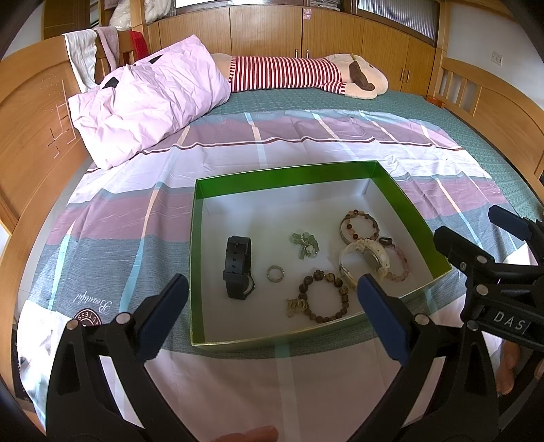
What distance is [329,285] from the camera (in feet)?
0.79

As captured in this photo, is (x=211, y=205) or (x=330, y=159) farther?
(x=330, y=159)

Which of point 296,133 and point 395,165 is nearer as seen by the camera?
point 395,165

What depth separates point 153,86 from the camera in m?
0.43

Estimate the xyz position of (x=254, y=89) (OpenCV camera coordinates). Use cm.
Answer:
(-7.7, -56.5, 80.7)

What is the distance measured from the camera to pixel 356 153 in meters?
0.44

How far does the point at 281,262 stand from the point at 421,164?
1.490 ft

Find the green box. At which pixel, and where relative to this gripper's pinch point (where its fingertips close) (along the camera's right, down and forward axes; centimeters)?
[195, 259], offset (-7.8, 0.9, 7.1)

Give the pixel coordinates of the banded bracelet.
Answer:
(358, 223)

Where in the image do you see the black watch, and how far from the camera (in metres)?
(238, 268), 0.201 metres

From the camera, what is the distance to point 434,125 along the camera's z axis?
1.904 ft

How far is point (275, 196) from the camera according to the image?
30.9 cm

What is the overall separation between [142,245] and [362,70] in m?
1.07

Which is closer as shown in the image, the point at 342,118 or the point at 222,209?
the point at 222,209

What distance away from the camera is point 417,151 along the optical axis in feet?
1.57

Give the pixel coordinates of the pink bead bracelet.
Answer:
[398,265]

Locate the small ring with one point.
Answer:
(275,273)

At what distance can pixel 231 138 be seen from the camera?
1.605 feet

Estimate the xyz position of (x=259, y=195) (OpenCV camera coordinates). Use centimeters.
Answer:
(-1.8, -3.0, 30.3)

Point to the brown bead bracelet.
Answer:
(325,299)

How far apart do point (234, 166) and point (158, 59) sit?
52.8 cm

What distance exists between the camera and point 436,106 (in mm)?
975

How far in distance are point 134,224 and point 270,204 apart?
0.785ft
